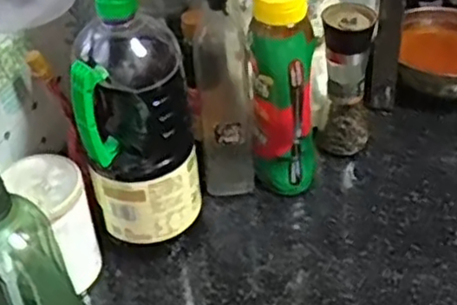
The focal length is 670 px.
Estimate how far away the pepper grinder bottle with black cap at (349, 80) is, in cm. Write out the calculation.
Endpoints: (349, 2), (345, 157)
Actual span ≈ 18.3 cm
Span in pixels = √((349 - 345)² + (157 - 2)²) = 155 px
Depth = focal length · actual span / span in pixels = 670 · 18.3 / 155 = 79.1 cm
